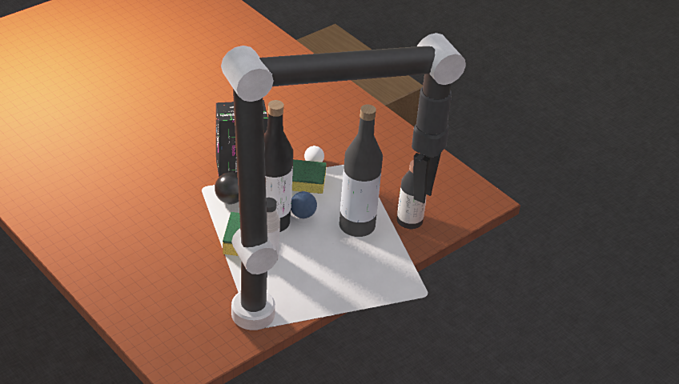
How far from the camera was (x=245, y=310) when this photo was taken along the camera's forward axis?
2347mm

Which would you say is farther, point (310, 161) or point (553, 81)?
point (553, 81)

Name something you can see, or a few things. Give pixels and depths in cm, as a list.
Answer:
- bottle (407, 206): 256.1 cm

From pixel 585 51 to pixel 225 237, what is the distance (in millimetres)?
2700

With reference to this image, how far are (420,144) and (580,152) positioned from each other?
219.5cm

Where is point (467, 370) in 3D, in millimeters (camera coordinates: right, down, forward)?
(364, 510, 3554)

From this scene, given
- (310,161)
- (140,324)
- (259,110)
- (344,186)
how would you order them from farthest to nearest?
1. (310,161)
2. (344,186)
3. (140,324)
4. (259,110)

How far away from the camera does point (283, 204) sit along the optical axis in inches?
99.31

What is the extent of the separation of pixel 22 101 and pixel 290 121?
61.2cm

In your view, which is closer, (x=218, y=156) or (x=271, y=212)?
(x=271, y=212)

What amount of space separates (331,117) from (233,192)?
1.298 ft

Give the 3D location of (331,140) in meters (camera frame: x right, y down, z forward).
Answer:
(-0.017, -0.116, 2.809)

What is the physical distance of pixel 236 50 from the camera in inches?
78.71

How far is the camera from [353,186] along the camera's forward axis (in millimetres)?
2488

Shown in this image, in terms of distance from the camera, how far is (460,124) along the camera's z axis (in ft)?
14.536

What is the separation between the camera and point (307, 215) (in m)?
2.577

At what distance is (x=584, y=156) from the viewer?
433.5 cm

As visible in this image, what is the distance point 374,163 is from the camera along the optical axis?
245.3 cm
